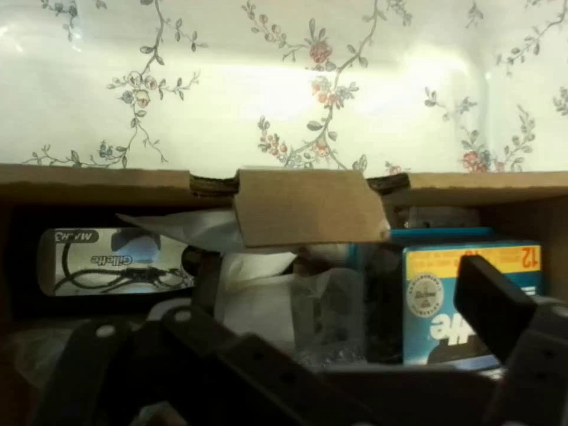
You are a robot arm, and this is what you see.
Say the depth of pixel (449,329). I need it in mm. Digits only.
208

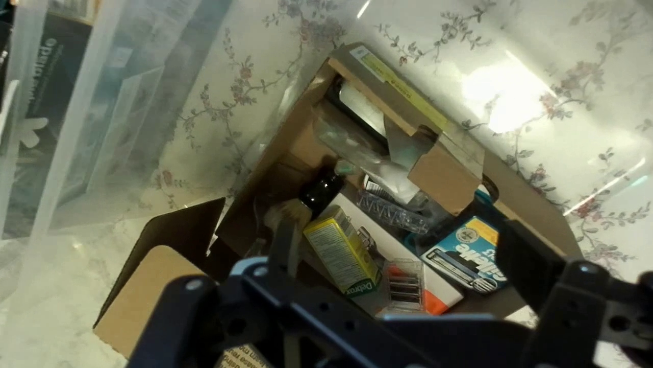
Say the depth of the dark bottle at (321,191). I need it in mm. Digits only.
428

